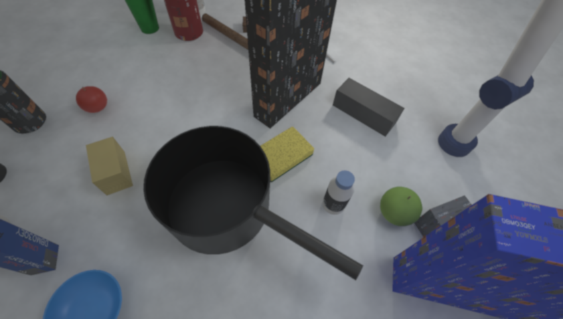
[request] Which has the larger depth value, the pot @ (222, 195) or the bottle @ (338, 193)?
[reply] the pot
[request] The spot at pixel (541, 240) vs the block @ (367, 106): is the first one nearer the camera? (yes/no)
[reply] yes
[request] what is distance between the block @ (367, 106) and the pot @ (222, 195)
[reply] around 36.1cm
[request] Give the depth of the spot at pixel (164, 155) relative to the camera.
[reply] around 51.1cm
[request] If you measured straight from the spot at pixel (530, 20) to the bottle @ (338, 193) with a ruler, what would you get?
[reply] around 37.7cm
